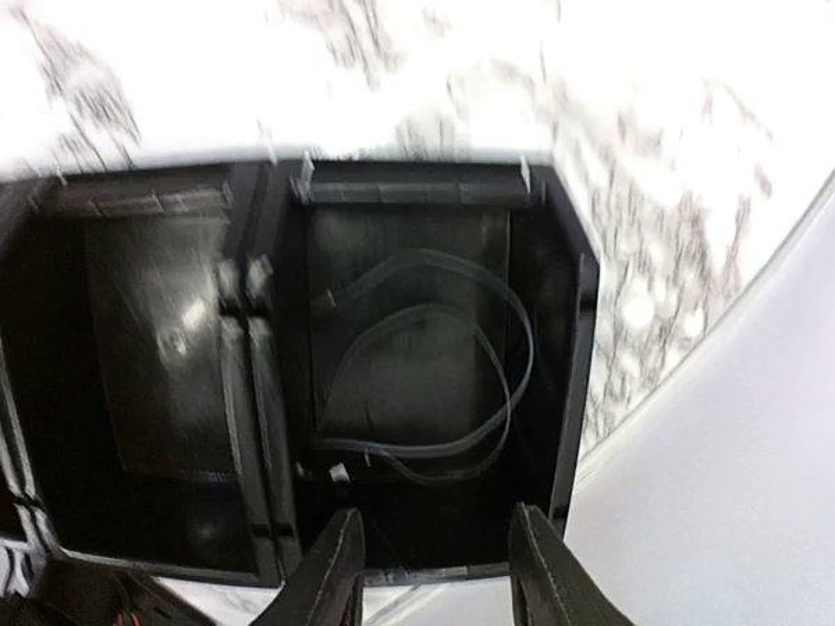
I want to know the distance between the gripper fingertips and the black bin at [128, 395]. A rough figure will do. approx. 21 centimeters
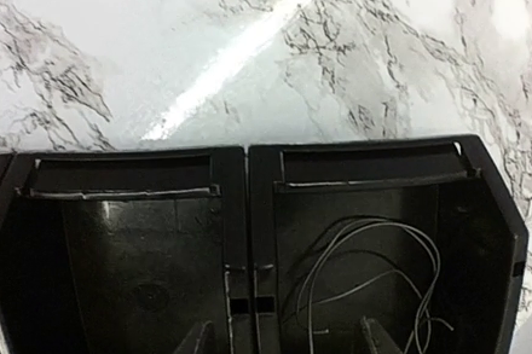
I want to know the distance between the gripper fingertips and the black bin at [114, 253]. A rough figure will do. approx. 16 centimeters
